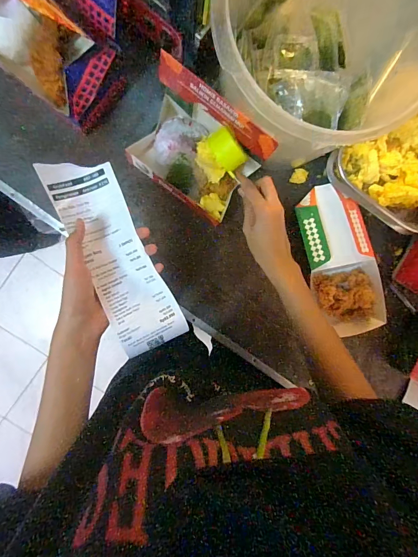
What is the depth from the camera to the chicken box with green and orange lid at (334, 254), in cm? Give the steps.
Edges: (321, 185), (358, 334)
Physical size across the line of sight ≈ 25.6 cm
Size in pixels = √((358 - 321)² + (334 - 185)²) = 154 px
Focal length ≈ 330 px
Distance = focal length × physical size / size in pixels = 330 × 25.6 / 154 = 54.9 cm
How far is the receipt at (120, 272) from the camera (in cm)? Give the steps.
Edges: (69, 163), (159, 346)
Physical size across the line of sight ≈ 23.1 cm
Size in pixels = √((159 - 69)² + (346 - 163)²) = 204 px
Distance = focal length × physical size / size in pixels = 330 × 23.1 / 204 = 37.4 cm
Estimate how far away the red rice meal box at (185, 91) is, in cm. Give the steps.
Edges: (159, 54), (277, 144)
Physical size across the line of sight ≈ 20.5 cm
Size in pixels = √((277 - 159)² + (144 - 54)²) = 148 px
Distance = focal length × physical size / size in pixels = 330 × 20.5 / 148 = 45.7 cm
